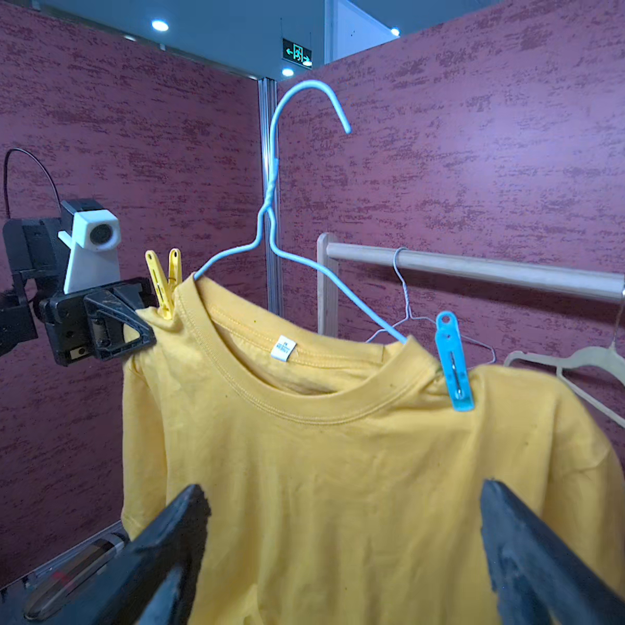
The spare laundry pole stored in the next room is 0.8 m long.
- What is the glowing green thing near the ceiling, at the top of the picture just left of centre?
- An emergency exit sign
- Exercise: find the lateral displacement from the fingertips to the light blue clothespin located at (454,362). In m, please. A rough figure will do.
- right 0.07 m
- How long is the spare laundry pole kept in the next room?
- The spare laundry pole is 0.8 m long.
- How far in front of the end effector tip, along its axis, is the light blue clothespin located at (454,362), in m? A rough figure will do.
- 0.11 m
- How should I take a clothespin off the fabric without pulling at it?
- Squeeze its ends open, then lift away
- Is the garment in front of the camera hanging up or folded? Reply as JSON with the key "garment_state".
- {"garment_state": "hanging up"}
